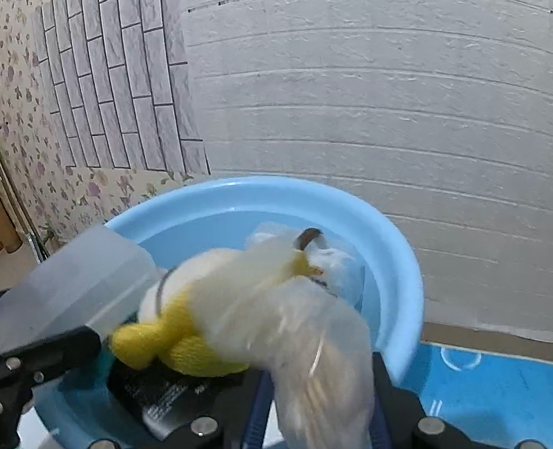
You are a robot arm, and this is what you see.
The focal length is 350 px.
[request] Find the distance between the point at <466, 116> and the point at <430, 369>. Report lengths in cm.
[reply] 47.6
[request] What's the depth of the point at <165, 263> in this frame (cm)?
[reply] 29.6
[request] Do you think the point at <86, 48> or the point at <224, 239> is closer to the camera?
[reply] point at <224, 239>
[request] Find which of the point at <430, 369> and the point at <27, 333> lies farther from the camera.
[reply] point at <430, 369>
[request] depth from camera for the point at <466, 116>
Report lengths in cm.
[reply] 51.7
[request] how far away is the point at <316, 384> from the camera in this shot
Report lengths in cm.
[reply] 9.5
